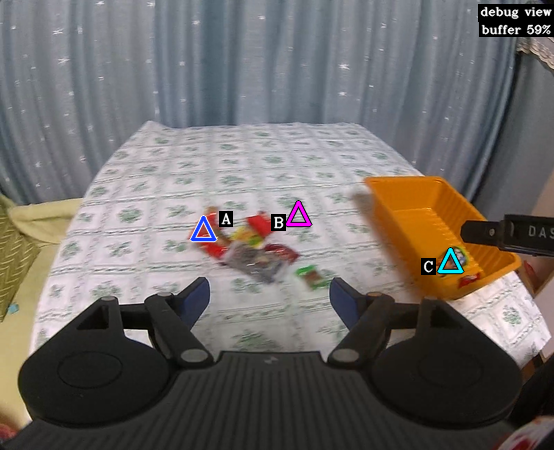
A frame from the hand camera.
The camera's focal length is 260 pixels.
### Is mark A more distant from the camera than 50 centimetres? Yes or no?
No.

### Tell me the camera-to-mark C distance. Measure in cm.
From the viewpoint of this photo, mark C is 34.4 centimetres away.

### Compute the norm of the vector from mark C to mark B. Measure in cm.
Going straight from mark C to mark B covers 28.3 centimetres.

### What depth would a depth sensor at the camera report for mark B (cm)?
Mark B is at a depth of 46.4 centimetres.

